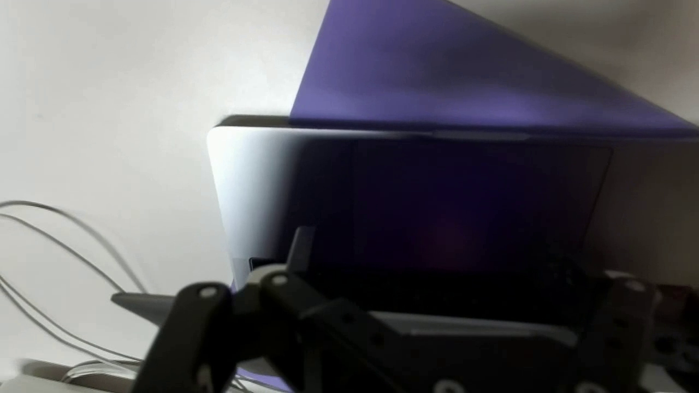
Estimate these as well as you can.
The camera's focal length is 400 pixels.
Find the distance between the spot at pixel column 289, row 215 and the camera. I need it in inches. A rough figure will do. Around 10 in.
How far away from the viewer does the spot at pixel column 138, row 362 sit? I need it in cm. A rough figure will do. It's roughly 36 cm from the lens.
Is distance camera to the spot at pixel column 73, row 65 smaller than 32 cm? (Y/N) Y.
